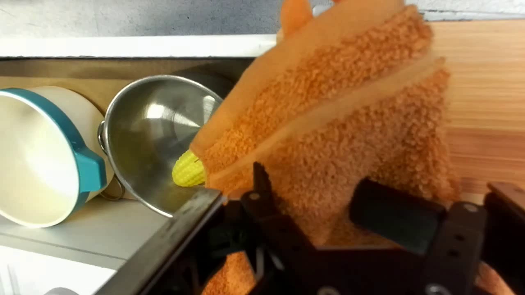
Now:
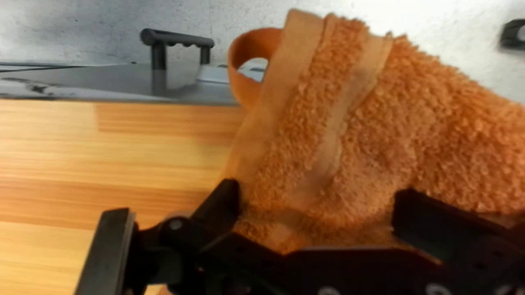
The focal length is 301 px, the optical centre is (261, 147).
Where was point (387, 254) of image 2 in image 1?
on the gripper
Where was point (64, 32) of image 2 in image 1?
[174, 29]
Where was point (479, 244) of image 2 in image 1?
on the gripper
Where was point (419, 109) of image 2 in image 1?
out of view
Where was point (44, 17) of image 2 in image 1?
[157, 15]
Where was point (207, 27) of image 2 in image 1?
hidden
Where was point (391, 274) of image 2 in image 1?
on the gripper
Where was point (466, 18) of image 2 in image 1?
out of view
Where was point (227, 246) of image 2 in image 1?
on the gripper
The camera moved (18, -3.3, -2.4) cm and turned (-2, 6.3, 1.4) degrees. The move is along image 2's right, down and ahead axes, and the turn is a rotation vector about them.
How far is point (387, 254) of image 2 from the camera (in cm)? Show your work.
Match in image 1: it moves with the camera, so can't triangulate
Estimated depth ~ 8.7 cm
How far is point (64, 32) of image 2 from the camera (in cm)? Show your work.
Match in image 1: (174, 29)
Lens distortion: small
Corrected for the turn = (174, 29) rotated by (2, -6.3, -1.4) degrees = (132, 14)
Disparity in x = 132 - 64 = 68 px
Pixels from centre = 132 - 261 = -129 px
Depth = (focal length * move right - pixels from centre * move ahead) / disparity = (301 * 18 - (-129) * (-2.4)) / 68 = (5418 - 309.6) / 68 = 5108.4 / 68 = 75.1 cm
